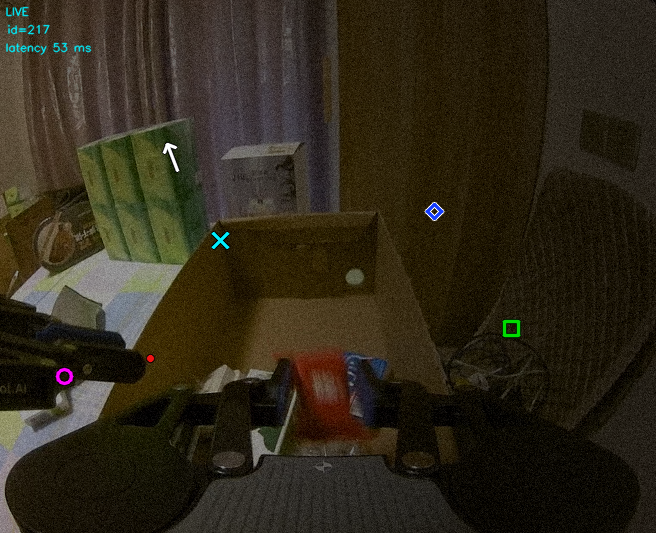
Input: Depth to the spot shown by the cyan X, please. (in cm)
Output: About 40.9 centimetres.
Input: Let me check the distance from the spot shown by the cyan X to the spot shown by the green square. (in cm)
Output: About 66.4 centimetres.
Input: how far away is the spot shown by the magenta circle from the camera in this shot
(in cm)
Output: About 9.2 centimetres.
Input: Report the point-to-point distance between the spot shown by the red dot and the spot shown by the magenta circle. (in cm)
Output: About 14.1 centimetres.
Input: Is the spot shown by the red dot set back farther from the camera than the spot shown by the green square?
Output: No.
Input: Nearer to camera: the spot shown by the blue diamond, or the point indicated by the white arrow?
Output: The point indicated by the white arrow.
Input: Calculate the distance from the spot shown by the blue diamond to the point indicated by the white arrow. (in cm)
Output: About 58.0 centimetres.
